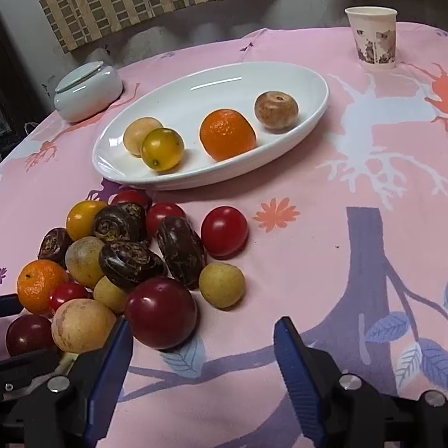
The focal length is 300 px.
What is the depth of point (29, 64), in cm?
118.5
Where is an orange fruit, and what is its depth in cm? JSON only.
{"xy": [227, 135], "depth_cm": 22.3}
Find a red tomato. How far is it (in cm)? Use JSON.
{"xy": [224, 229], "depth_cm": 18.9}
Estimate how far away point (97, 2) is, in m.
0.82
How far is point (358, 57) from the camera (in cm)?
33.7
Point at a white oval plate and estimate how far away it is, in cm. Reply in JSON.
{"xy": [180, 104], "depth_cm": 37.3}
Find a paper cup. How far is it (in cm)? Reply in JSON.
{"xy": [372, 25], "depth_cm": 25.8}
